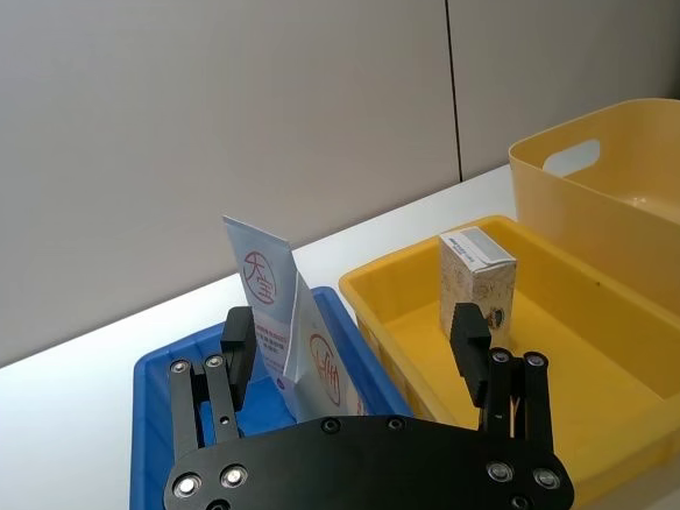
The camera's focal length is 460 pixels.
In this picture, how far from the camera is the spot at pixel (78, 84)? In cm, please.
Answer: 43.8
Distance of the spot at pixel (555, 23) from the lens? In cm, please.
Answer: 62.0
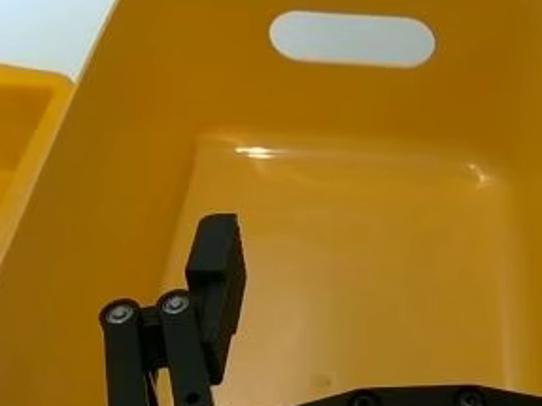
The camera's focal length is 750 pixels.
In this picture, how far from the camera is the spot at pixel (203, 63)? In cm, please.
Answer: 37.8
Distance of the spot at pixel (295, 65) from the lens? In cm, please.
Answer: 37.4
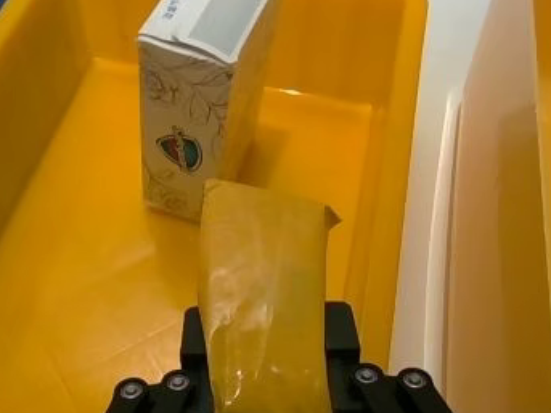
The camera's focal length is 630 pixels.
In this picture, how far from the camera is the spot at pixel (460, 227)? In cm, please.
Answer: 27.3
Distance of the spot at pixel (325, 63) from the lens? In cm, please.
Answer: 32.3
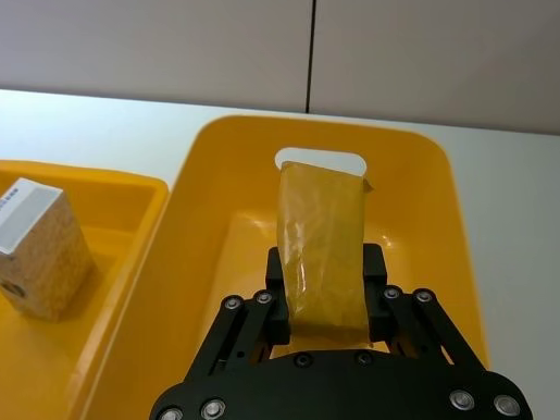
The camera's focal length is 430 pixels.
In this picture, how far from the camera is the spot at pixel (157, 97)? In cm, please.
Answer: 55.6
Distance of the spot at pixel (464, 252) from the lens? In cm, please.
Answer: 26.8
